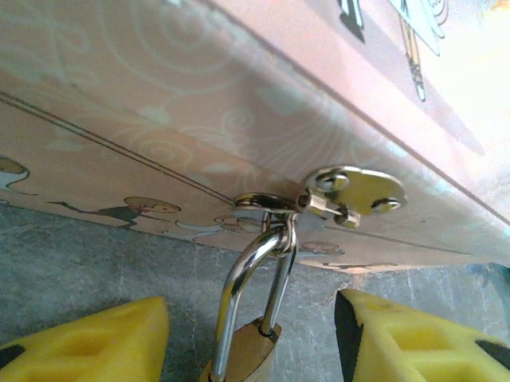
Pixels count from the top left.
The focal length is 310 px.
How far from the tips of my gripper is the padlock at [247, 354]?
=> Close to 0.5 in.
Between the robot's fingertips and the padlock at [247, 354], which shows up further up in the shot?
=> The robot's fingertips are further up in the shot.
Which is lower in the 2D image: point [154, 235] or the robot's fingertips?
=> The robot's fingertips are lower in the 2D image.
